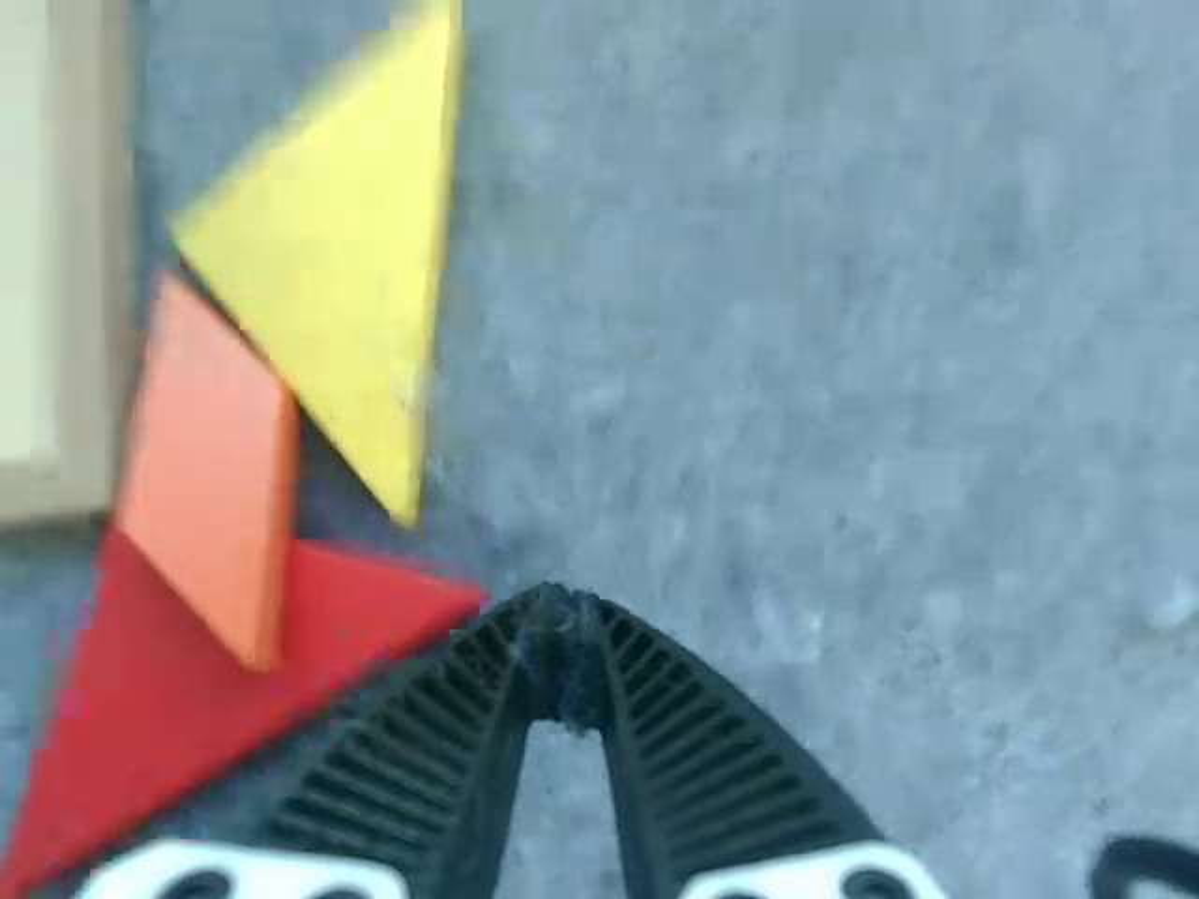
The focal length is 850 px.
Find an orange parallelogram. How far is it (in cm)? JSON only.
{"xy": [208, 471], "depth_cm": 15.0}
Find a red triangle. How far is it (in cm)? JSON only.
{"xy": [113, 751], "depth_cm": 14.6}
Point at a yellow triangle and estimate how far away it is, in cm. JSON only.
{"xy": [358, 246], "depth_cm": 16.1}
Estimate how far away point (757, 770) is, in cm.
9.3
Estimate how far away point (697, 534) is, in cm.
15.1
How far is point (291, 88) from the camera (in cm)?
17.6
